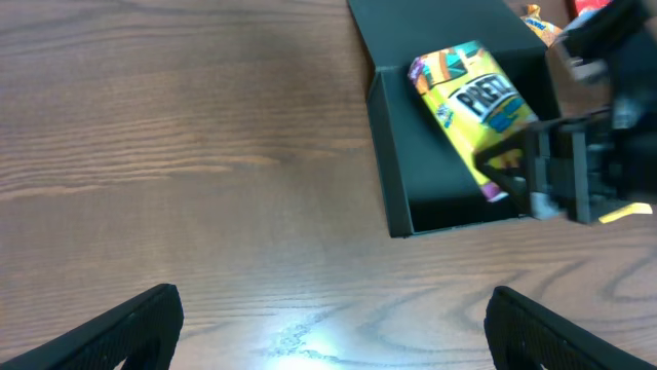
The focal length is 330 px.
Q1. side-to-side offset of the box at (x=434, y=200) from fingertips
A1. It's 131 mm right.

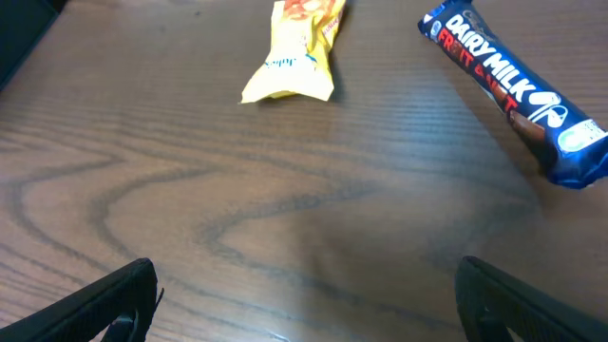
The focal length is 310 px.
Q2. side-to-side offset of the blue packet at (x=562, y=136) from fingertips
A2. It's 126 mm right.

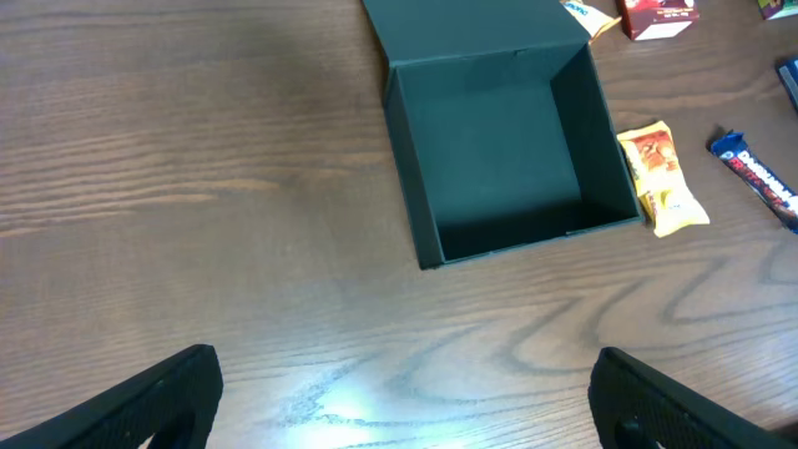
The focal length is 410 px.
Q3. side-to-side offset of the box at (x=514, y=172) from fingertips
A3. It's 122 mm right.

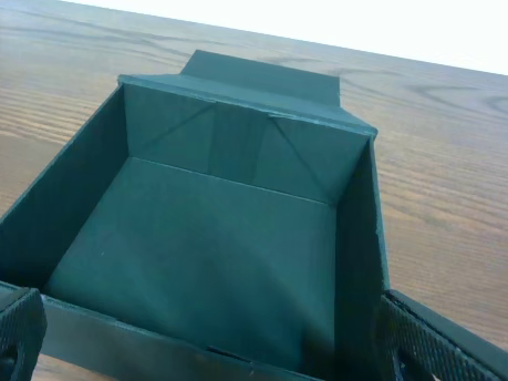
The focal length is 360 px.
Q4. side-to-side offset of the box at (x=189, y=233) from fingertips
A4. It's 13 mm left.

